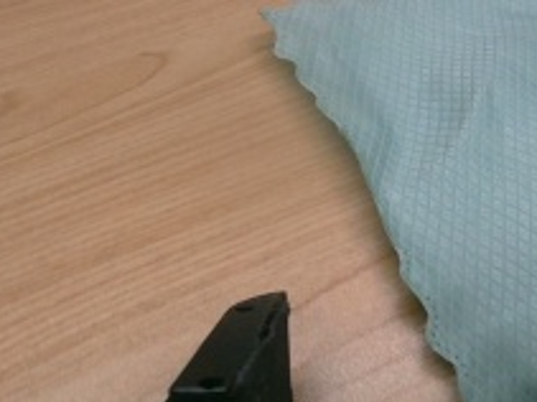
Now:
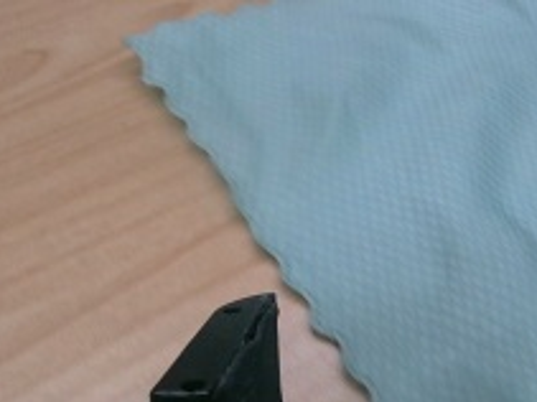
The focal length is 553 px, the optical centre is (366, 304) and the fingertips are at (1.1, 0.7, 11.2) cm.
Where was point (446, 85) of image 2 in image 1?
out of view
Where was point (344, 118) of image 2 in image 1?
[487, 110]
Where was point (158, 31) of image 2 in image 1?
[296, 7]
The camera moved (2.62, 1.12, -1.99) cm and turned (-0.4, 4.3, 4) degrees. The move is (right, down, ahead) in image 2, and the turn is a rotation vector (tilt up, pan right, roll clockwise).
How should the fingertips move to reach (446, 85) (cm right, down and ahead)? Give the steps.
Match in image 1: out of view, so can't triangulate
Estimated depth ≈ 17.3 cm
Right of the camera = (x - centre x) · depth / focal length = (446 - 366) · 17.3 / 553 = 2.5 cm
Down from the camera = (y - centre y) · depth / focal length = (85 - 304) · 17.3 / 553 = -6.9 cm
Offset = (right, down, depth) - fingertips = (2.5, -6.9, 17.3) - (1.1, 0.7, 11.2) = (1.4, -7.6, 6.1) cm
Between the fingers? no
